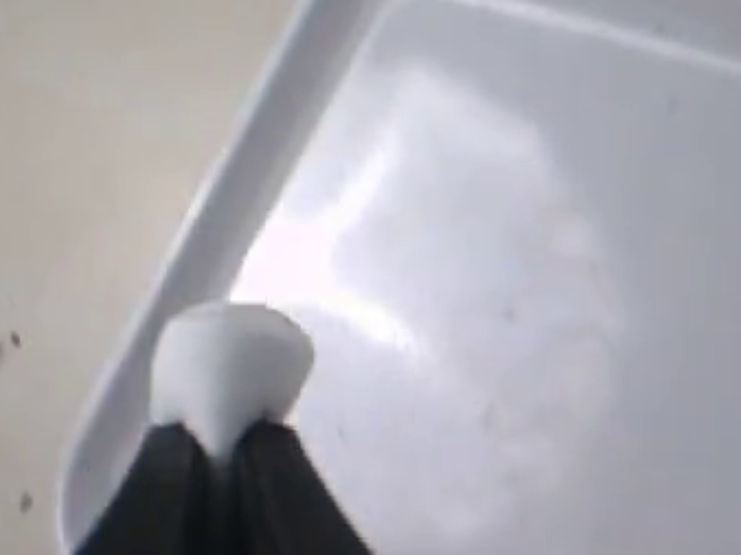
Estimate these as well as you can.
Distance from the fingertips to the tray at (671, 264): 114 mm.
